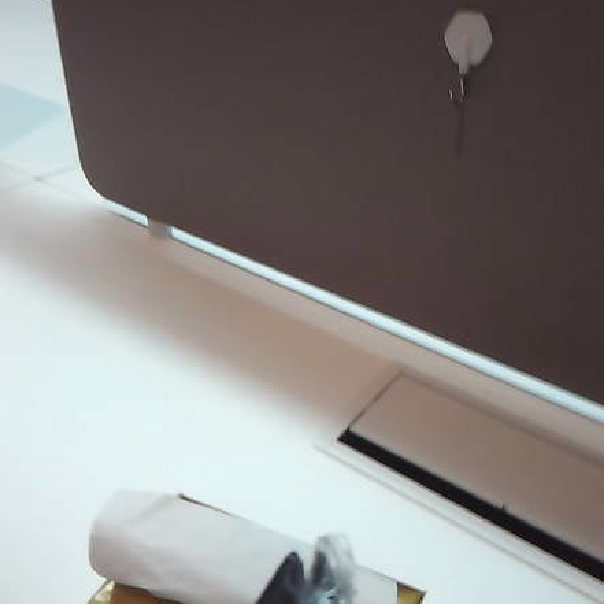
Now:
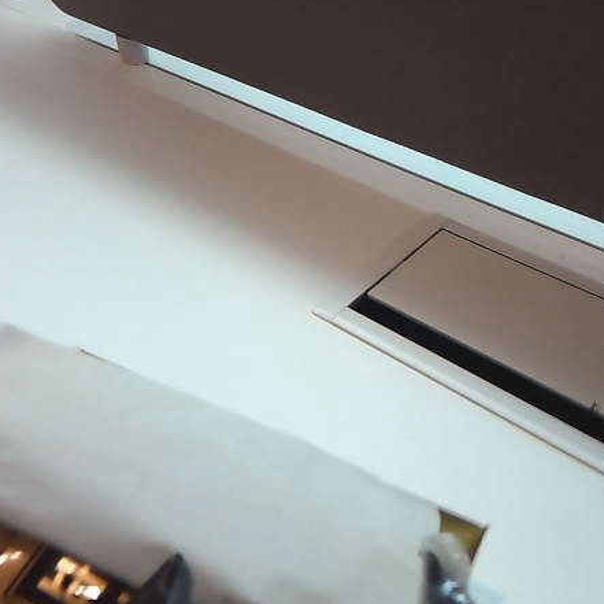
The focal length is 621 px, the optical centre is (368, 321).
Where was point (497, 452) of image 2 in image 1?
[439, 542]
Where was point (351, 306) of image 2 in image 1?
[339, 439]
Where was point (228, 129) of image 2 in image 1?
[238, 294]
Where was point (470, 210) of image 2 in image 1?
[420, 355]
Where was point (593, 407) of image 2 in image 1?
[504, 506]
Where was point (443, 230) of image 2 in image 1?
[401, 374]
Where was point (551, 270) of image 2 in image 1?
[477, 403]
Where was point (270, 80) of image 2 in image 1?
[270, 259]
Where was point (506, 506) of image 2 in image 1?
[444, 578]
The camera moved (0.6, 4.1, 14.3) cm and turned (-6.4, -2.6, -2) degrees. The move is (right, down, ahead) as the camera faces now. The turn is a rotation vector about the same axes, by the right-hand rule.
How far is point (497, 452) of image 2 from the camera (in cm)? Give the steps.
Match in image 1: (439, 542)
Lens distortion: small
Without the rotation = (439, 542) rotated by (6.4, 2.6, 2) degrees = (459, 470)
Shift in x = 459 − 497 = -38 px
Pixels from centre = 459 − 368 = 91 px
Depth = (focal length × move right − pixels from centre × move ahead) / shift = (621 × 0.6 − 91 × 14.3) / (-38) = (372.6 − 1301.3) / (-38) = -928.7 / (-38) = 24.4 cm
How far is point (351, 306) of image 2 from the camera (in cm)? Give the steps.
Match in image 1: (339, 439)
Lens distortion: small
Without the rotation = (339, 439) rotated by (6.4, 2.6, 2) degrees = (365, 368)
Shift in y = 368 − 306 = 62 px
Pixels from centre = 368 − 321 = 47 px
Depth = (focal length × move down − pixels from centre × move ahead) / shift = (621 × 4.1 − 47 × 14.3) / 62 = (2546.1 − 672.1) / 62 = 1874 / 62 = 30.2 cm
